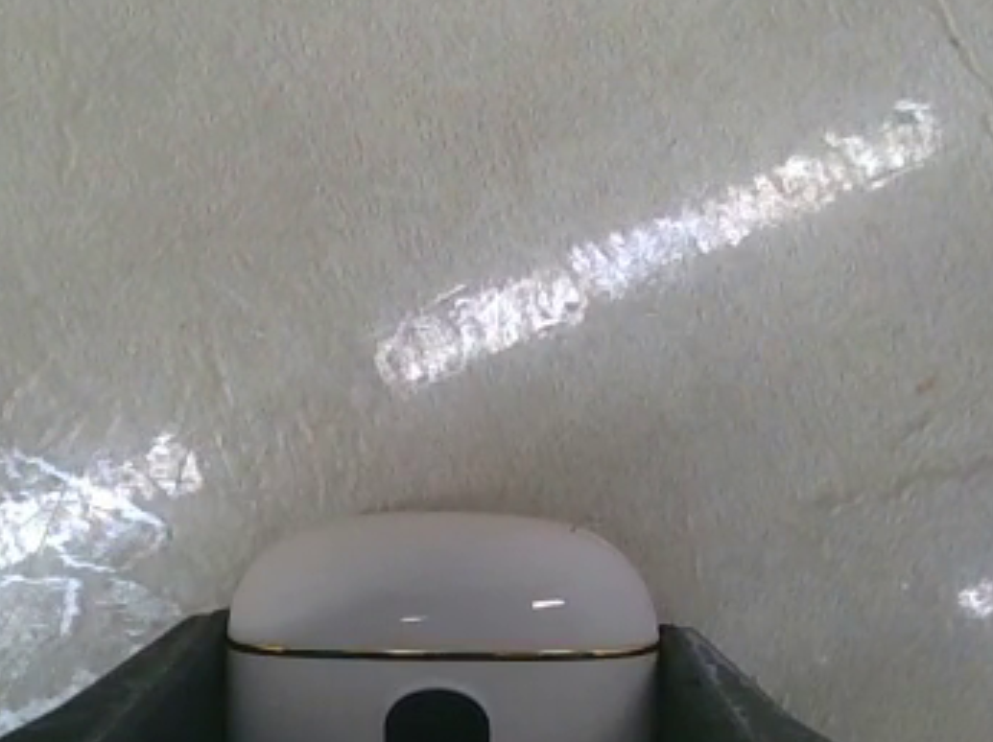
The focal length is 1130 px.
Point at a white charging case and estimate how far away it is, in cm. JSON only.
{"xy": [438, 668], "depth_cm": 12.8}
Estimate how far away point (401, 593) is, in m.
0.130
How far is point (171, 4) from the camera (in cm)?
15.0
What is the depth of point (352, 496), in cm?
15.2
